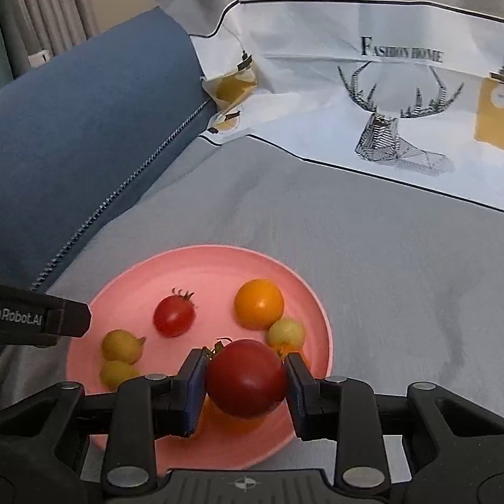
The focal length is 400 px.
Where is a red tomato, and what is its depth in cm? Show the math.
Position in the image: (245, 378)
Endpoints: (220, 350), (272, 409)
Size in the image = sqrt((272 - 220)^2 + (409 - 350)^2) = 79 px
Physical size: about 2.7 cm
Depth = focal length * physical size / size in the image = 400 * 2.7 / 79 = 13.7 cm
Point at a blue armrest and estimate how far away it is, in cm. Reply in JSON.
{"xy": [82, 134], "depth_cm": 35.7}
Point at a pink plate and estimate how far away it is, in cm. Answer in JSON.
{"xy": [213, 272], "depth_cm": 34.9}
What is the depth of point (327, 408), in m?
0.096
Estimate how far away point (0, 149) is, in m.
0.295
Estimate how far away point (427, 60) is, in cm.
45.6
